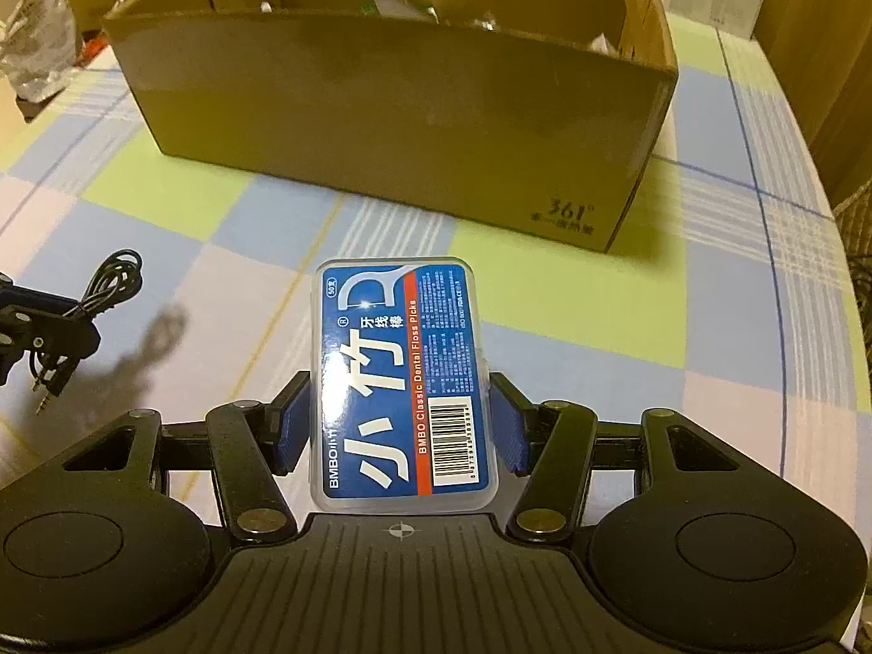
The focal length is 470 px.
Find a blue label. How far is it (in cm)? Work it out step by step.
Location: (400, 375)
Opposite edges: (321, 383), (478, 375)
Size in the image = sqrt((478 - 321)**2 + (383 - 375)**2) = 157 px
True size ~ 4.3 cm
Depth = focal length * true size / size in the image = 470 * 4.3 / 157 = 12.9 cm
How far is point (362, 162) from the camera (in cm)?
26.6
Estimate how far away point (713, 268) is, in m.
0.249
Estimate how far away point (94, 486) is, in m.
0.055
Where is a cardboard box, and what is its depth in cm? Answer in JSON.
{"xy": [520, 128], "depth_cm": 21.1}
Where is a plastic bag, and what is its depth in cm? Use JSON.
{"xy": [35, 42], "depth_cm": 79.9}
